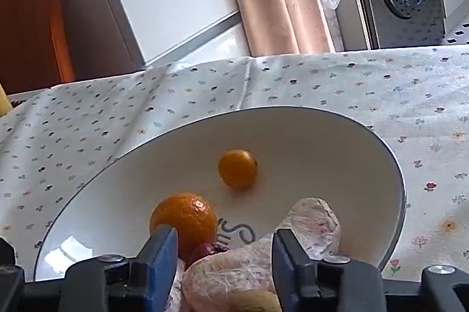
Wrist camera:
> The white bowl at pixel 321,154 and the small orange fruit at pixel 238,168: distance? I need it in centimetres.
5.3
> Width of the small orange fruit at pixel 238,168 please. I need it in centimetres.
2.5
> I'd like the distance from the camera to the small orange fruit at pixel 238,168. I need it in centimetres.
30.2
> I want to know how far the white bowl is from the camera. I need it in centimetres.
28.7
